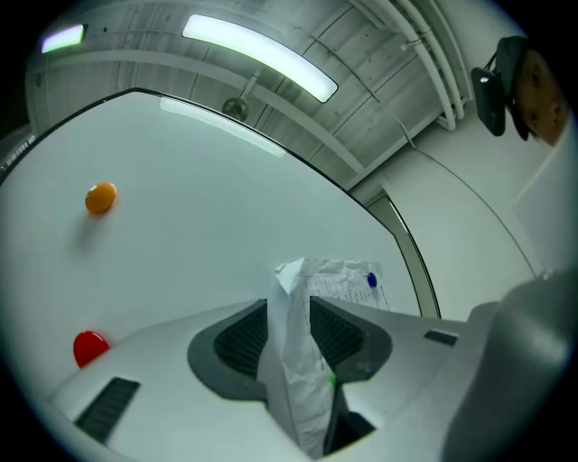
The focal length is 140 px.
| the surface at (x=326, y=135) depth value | 44 in |
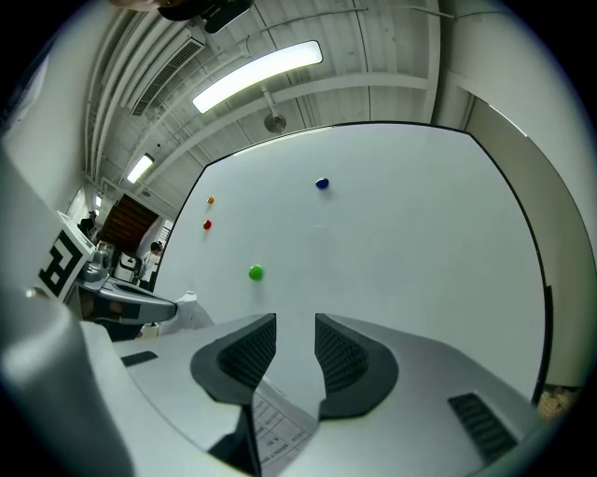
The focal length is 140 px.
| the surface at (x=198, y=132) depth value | 52 in |
